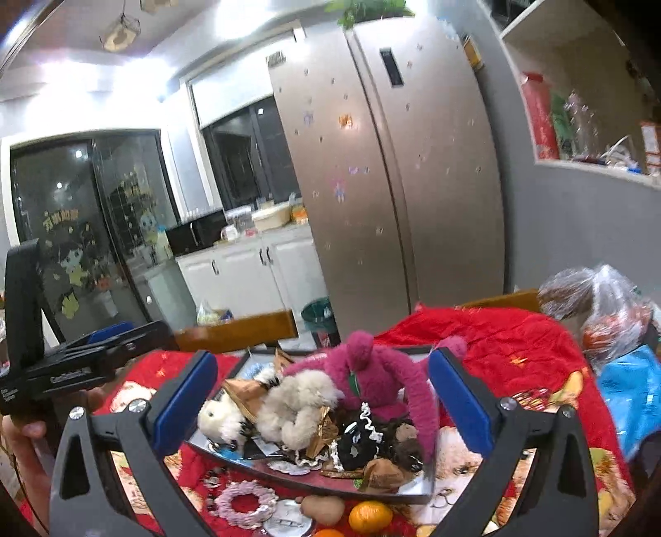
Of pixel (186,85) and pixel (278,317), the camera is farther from pixel (186,85).
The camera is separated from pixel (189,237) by 1784 millimeters.
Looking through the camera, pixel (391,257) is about 1114 millimeters away.
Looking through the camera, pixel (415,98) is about 796 millimeters away.
